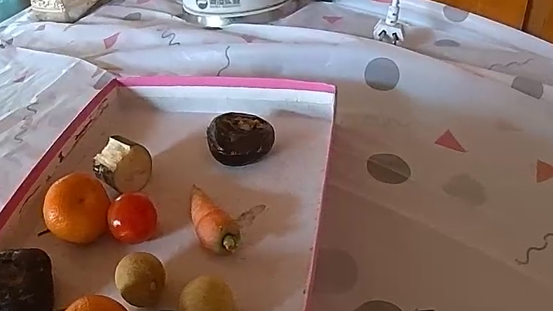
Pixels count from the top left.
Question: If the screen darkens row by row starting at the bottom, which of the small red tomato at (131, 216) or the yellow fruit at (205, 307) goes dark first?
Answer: The yellow fruit.

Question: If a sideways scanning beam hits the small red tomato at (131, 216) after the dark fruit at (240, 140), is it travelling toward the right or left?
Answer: Left.

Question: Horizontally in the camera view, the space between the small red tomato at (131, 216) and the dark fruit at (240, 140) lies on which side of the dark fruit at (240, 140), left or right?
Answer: Left.

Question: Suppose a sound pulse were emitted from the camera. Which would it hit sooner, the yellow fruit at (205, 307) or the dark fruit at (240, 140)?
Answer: The yellow fruit.

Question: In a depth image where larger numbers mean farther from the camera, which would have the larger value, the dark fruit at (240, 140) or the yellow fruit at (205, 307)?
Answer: The dark fruit.

